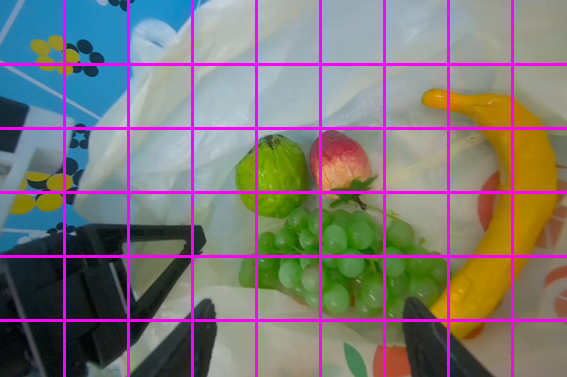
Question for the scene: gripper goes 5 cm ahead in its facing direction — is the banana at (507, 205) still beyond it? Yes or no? yes
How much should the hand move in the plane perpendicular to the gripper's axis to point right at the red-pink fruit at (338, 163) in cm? right: 2.9 cm, up: 0.5 cm
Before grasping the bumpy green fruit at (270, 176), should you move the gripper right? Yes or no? no
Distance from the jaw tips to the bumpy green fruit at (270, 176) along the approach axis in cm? 12.4 cm
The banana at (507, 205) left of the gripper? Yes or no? no
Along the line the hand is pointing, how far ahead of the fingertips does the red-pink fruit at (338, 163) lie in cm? 11.9 cm
